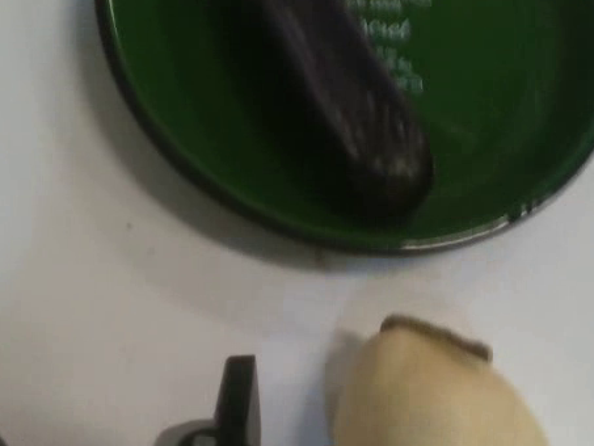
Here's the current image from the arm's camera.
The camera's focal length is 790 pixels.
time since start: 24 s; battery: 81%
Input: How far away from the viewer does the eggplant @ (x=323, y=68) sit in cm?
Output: 31.1
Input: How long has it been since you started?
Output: It has been 24 s since I started.
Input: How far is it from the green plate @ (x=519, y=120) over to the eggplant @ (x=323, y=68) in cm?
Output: 10.0
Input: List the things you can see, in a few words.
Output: Green plate, dark eggplant-like item, tan rounded object, black gripper part
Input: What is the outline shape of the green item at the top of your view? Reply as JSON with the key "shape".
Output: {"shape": "round"}
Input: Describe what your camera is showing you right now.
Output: A green plate with a dark rim sits on a white surface, with a long, dark purple-black item that looks like an eggplant lying on it. Below the plate, at the bottom right, is a rounded pale yellow-tan object with a brown end, and part of a black gripper shows at the bottom edge.
